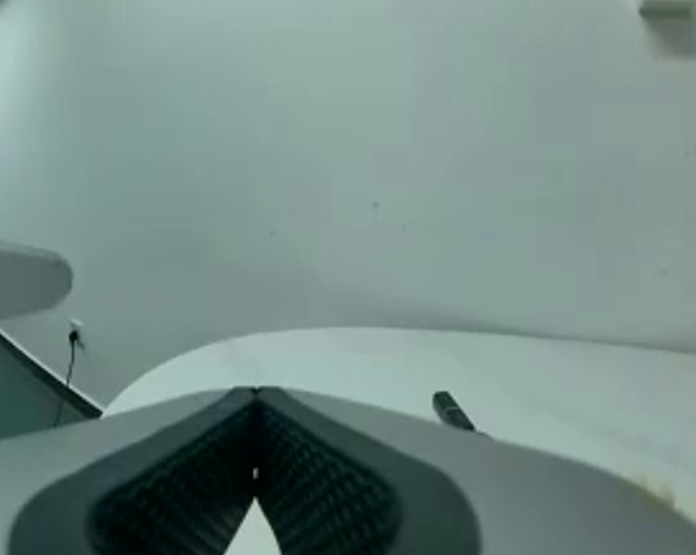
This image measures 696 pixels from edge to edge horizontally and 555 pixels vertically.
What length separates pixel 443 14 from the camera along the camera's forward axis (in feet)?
1.99

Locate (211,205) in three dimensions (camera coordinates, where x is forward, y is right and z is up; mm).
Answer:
(905, -336, 172)

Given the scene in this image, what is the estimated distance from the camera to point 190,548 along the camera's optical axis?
80 millimetres

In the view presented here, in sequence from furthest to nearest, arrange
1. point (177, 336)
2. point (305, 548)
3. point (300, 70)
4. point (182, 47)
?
point (177, 336)
point (182, 47)
point (300, 70)
point (305, 548)

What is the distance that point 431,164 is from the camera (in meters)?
0.69

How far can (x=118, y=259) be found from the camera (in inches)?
43.76

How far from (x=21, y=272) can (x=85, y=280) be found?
1398 mm

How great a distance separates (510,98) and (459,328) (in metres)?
0.41

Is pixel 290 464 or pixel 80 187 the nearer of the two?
pixel 290 464

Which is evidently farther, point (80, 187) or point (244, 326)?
point (80, 187)

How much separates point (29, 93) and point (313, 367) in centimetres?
176.7

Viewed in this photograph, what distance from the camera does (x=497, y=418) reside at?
46.3cm

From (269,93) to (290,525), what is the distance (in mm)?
839

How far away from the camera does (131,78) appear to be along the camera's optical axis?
0.94 meters

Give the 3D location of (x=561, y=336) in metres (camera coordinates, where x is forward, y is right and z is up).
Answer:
(0.663, 0.364, -0.108)

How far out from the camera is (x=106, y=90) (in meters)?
1.00

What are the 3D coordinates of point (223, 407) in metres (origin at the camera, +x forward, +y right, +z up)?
(0.097, -0.031, -0.035)

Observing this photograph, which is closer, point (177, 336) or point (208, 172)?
point (208, 172)

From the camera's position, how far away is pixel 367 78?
689 mm

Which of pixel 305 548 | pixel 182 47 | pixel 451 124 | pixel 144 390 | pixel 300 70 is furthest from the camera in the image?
pixel 182 47

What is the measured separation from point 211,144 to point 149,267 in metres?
0.44

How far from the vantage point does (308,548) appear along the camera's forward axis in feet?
0.29

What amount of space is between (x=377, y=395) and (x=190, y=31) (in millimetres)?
956
